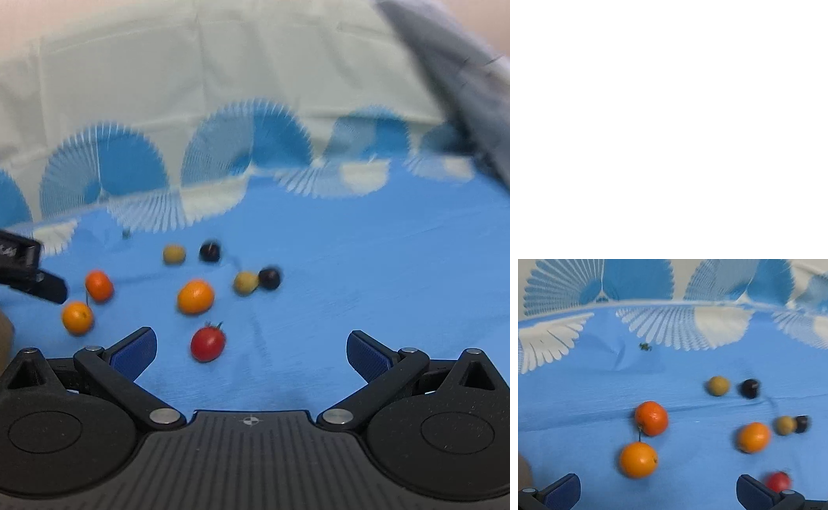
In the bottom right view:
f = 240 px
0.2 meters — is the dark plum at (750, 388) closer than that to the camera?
no

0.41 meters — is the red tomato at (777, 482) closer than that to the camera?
yes

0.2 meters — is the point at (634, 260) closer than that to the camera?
no

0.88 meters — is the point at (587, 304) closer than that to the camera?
yes

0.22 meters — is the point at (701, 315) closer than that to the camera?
no

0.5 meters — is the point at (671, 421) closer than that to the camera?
yes

